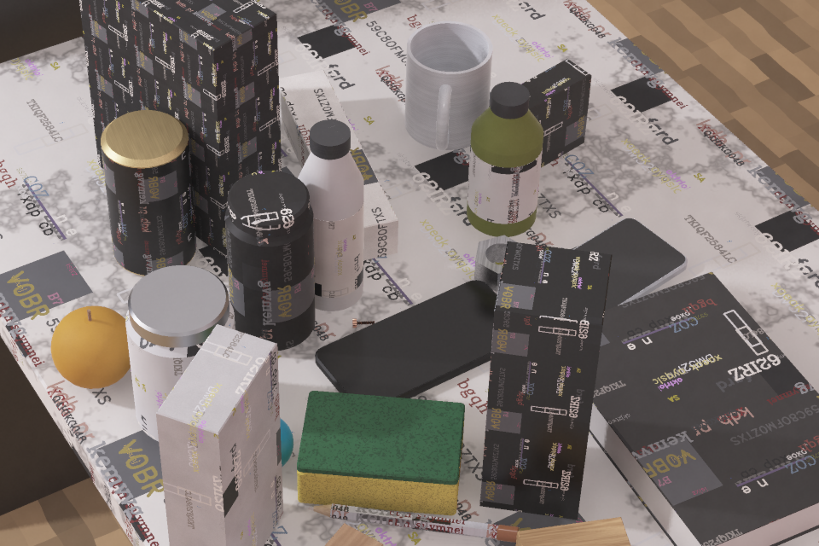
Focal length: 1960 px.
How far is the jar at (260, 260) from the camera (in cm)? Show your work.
Actual size ≈ 6.2 cm
Opposite edges: (227, 261), (313, 259)
Size in pixels = √((313 - 227)² + (261 - 259)²) = 86 px
Distance from the camera = focal length × actual size / size in pixels = 1960 × 6.2 / 86 = 141.3 cm
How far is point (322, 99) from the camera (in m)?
1.646
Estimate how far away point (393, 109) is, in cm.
169.6
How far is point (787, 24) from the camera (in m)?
2.852
